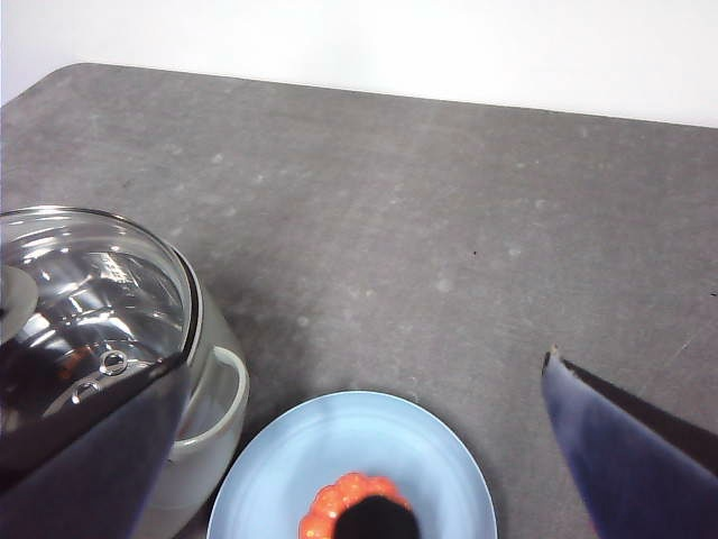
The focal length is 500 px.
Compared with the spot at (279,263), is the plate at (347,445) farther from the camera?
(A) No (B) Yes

A

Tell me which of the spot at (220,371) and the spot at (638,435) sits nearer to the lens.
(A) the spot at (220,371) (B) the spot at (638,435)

B

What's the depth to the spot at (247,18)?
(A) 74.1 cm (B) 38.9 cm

A

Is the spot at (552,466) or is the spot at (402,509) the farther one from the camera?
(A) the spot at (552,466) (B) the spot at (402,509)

A

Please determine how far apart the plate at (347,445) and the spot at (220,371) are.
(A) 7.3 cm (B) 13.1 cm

B

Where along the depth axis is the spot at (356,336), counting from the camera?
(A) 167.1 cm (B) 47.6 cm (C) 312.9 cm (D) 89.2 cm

B

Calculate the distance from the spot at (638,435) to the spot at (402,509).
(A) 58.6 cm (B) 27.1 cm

B

